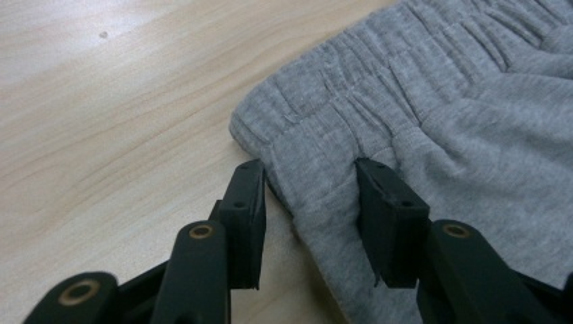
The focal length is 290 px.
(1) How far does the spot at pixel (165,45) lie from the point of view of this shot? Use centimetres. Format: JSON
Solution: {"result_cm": 14.4}
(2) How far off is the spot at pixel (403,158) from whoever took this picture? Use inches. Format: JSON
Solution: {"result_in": 4.2}
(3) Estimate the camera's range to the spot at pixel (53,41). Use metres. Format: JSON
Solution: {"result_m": 0.142}
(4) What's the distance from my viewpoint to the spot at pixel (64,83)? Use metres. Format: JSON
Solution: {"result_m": 0.134}
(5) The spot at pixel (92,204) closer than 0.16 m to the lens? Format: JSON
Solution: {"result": true}
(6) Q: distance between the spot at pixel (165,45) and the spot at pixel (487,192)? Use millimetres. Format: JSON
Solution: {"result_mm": 152}
